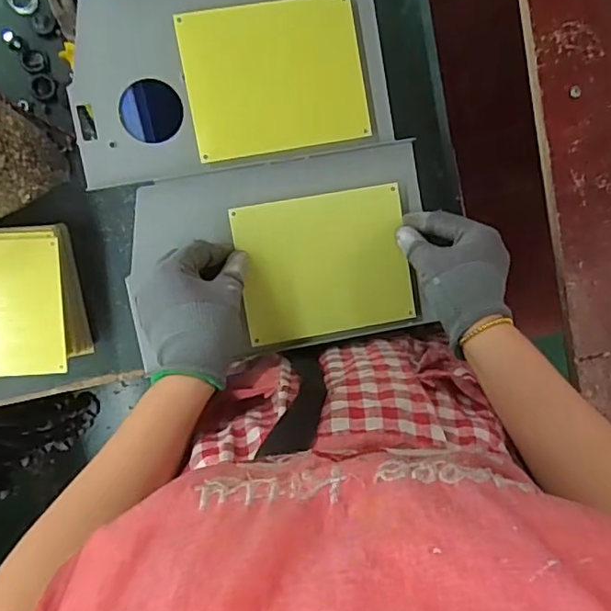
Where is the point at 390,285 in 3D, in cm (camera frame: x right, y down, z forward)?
(7.9, -1.9, 51.9)

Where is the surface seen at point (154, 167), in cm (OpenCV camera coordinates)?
(-13.1, -12.0, 49.2)

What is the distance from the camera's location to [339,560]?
19.5 cm

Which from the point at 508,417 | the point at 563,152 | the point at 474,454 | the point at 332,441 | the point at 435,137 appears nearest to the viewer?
the point at 474,454

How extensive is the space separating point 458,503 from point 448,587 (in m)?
0.04

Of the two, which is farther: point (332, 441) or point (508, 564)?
point (332, 441)

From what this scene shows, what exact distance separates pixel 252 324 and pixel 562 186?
32.9cm

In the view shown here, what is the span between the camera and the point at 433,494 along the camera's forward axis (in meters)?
0.21

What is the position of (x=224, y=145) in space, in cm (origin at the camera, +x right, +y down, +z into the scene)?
(-7.1, -14.0, 49.4)

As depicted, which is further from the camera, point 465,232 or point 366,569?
point 465,232

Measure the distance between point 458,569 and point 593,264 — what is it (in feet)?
1.52

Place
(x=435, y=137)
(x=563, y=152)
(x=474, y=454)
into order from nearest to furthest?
(x=474, y=454)
(x=563, y=152)
(x=435, y=137)

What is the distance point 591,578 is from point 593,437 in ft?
0.74

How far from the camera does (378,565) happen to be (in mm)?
191

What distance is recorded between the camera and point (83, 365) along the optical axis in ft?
1.91

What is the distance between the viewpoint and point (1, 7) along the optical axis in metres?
0.55

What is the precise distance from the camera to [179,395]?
0.40m

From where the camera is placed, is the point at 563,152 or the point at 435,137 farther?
the point at 435,137

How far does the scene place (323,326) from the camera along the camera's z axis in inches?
20.56

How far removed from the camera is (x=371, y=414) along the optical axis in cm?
38.3

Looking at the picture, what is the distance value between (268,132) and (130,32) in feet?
0.46

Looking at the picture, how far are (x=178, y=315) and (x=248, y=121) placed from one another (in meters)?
0.19

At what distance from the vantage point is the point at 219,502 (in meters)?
0.23
